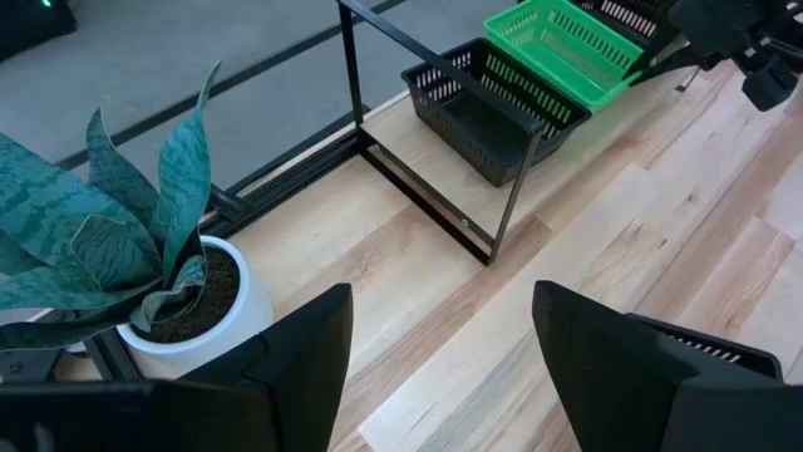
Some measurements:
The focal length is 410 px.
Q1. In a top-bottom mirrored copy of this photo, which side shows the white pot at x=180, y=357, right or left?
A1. Left

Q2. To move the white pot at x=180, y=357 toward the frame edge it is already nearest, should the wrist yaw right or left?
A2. Right

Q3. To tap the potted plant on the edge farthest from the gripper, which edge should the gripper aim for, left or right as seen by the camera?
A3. Left

